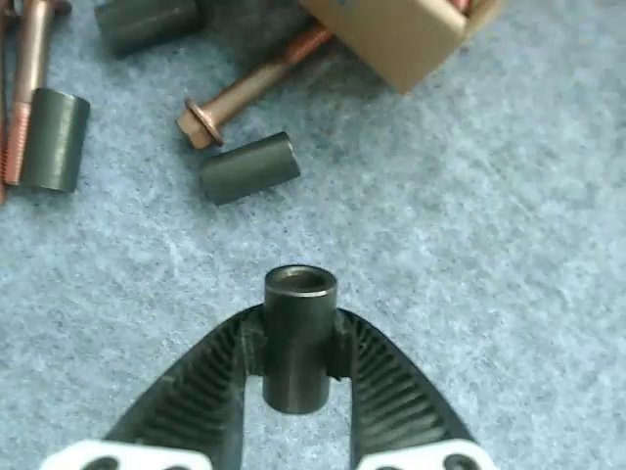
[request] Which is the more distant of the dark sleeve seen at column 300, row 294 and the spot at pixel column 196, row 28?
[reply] The spot at pixel column 196, row 28.
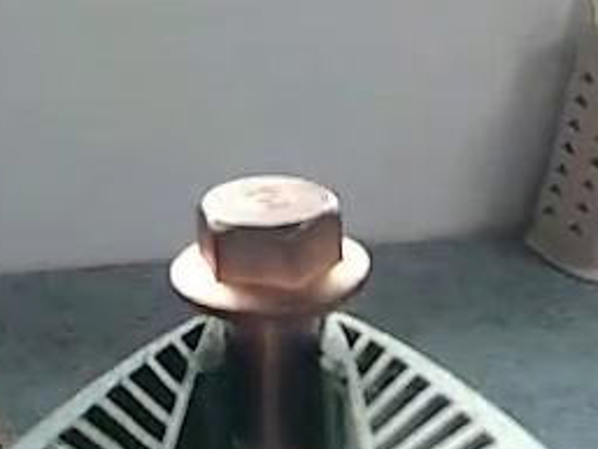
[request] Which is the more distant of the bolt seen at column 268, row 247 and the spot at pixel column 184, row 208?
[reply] The spot at pixel column 184, row 208.
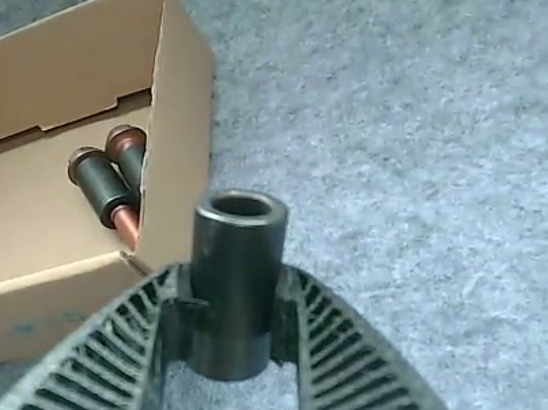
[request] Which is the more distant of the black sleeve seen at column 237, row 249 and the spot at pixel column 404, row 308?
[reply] The spot at pixel column 404, row 308.
